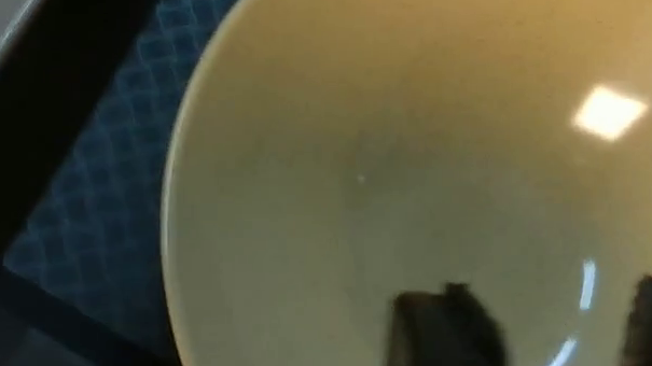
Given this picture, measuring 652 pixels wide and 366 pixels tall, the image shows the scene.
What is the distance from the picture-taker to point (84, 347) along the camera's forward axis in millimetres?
309

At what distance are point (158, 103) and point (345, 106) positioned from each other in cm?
7.2

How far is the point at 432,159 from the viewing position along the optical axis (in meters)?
0.349

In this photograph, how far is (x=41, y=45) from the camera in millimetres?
344

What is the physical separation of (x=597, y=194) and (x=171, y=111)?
151 millimetres

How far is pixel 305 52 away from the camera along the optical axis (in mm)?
301

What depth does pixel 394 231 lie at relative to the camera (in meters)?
0.344

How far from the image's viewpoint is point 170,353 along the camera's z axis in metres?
0.331

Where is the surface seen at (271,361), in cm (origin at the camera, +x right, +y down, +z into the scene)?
(-1.6, 5.2, 28.8)

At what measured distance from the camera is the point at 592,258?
35.4cm

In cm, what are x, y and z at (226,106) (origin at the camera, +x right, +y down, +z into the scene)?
(-2.8, -2.2, 27.8)

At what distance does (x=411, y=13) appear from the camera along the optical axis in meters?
0.322

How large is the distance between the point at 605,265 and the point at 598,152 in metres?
0.039

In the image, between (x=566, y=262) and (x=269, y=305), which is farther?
(x=566, y=262)

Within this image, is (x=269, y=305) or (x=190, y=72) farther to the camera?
(x=190, y=72)

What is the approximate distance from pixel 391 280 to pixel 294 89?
7.9cm

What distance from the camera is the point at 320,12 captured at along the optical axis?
0.298 meters

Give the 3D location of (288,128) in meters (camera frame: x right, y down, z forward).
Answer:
(-0.012, -0.017, 0.305)

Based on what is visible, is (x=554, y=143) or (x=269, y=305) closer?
(x=269, y=305)

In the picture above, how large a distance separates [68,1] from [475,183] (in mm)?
162

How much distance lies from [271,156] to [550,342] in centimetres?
12.1
